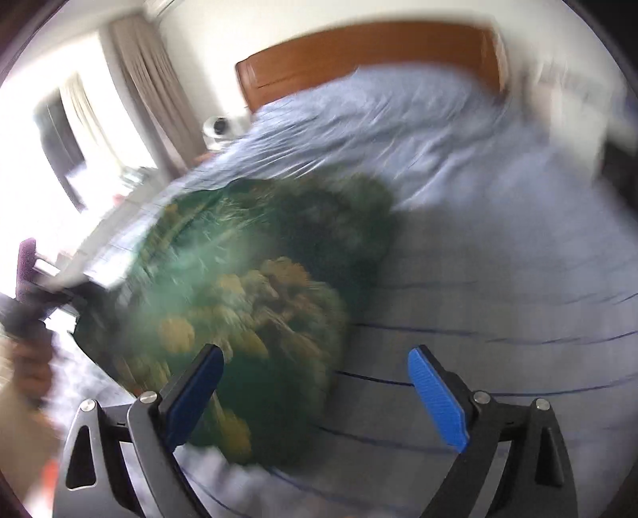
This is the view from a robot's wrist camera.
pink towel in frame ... No
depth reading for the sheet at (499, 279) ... 7.1 inches
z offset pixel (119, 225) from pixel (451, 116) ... 32.5 inches
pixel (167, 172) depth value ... 70.9 inches
